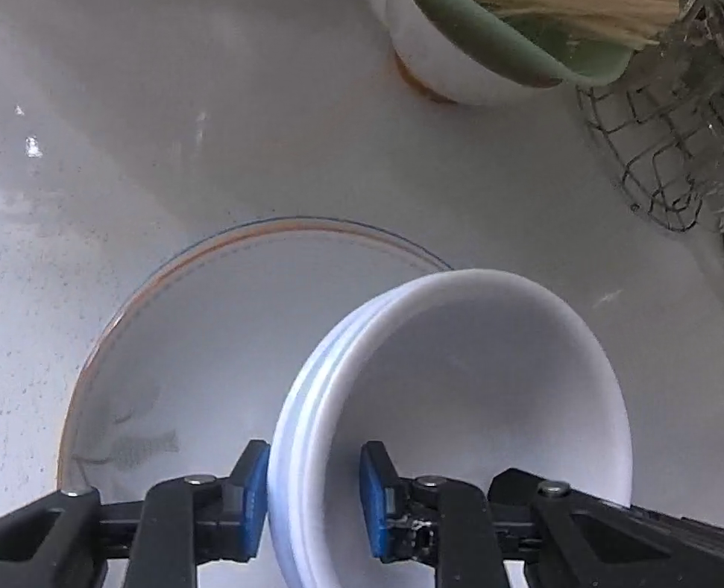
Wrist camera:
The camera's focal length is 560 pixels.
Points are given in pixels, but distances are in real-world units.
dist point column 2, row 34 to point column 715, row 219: 59 centimeters.
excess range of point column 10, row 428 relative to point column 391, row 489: 7 centimeters.
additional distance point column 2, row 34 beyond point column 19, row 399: 4 centimeters.
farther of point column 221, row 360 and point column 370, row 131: Point column 370, row 131.
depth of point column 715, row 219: 47 centimeters.
